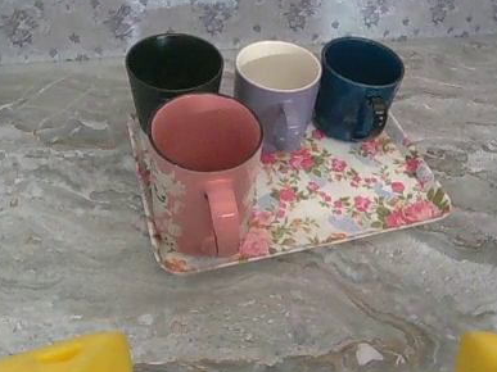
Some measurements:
Question: If the floral tray located at (326,193) were pushed to the right in the image, would it end up nearer the photo's centre?
Answer: no

Question: If the left side of the image is trimmed away right up to the gripper, is the handle located at (221,196) removed?
Answer: yes

Question: To move the floral tray located at (326,193) toward the middle of the image, do I slide it right or left?
Answer: left

Question: To bring the handle located at (221,196) and the gripper together by moving only the gripper, which way should it go in the camera view: right or left?
Answer: left

